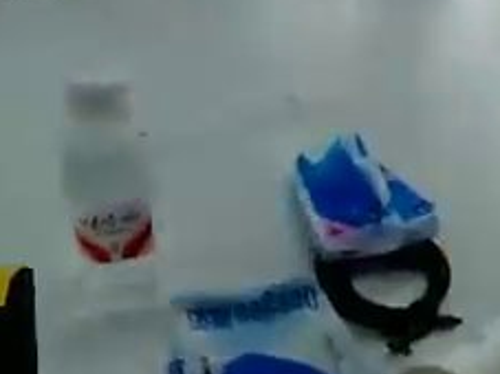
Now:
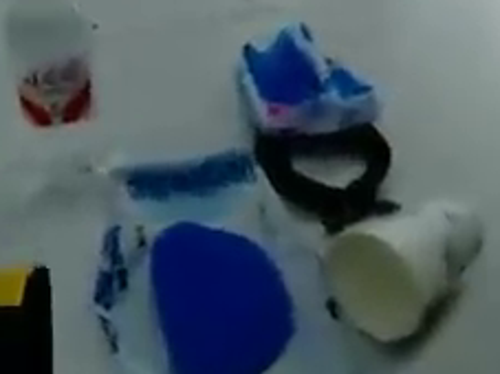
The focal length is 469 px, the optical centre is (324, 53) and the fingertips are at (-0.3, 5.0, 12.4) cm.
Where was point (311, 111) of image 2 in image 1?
[373, 233]
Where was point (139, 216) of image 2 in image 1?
[203, 347]
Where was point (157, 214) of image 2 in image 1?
[222, 345]
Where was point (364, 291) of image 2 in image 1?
out of view
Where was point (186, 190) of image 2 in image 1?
[249, 319]
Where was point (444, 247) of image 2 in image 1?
out of view
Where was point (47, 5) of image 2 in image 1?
[104, 144]
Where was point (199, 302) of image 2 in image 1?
out of view
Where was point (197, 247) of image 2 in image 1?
out of view
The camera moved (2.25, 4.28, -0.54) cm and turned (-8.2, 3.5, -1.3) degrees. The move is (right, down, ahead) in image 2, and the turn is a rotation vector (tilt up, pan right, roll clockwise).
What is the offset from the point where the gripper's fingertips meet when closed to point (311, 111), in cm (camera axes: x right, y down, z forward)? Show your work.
In image 1: (373, 233)
Lens distortion: too large to triangulate
Estimated depth ≈ 36.0 cm
Right of the camera = (x - centre x) × depth / focal length = (311 - 324) × 36.0 / 469 = -1.0 cm
Down from the camera = (y - centre y) × depth / focal length = (111 - 53) × 36.0 / 469 = 4.5 cm
Offset = (right, down, depth) - fingertips = (-1.0, 4.5, 36.0) - (-0.3, 5.0, 12.4) = (-0.7, -0.5, 23.6) cm
If I closed now, would that point be between the fingertips? no
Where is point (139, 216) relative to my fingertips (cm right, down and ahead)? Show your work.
In image 1: (203, 347)
Lens distortion: too large to triangulate
Estimated depth ≈ 27.4 cm
Right of the camera ≈ -12.0 cm
Down from the camera ≈ 10.5 cm
Offset = (right, down, depth) - fingertips = (-12.0, 10.5, 27.4) - (-0.3, 5.0, 12.4) = (-11.7, 5.5, 15.0) cm
If I closed now, would that point be between the fingertips? no
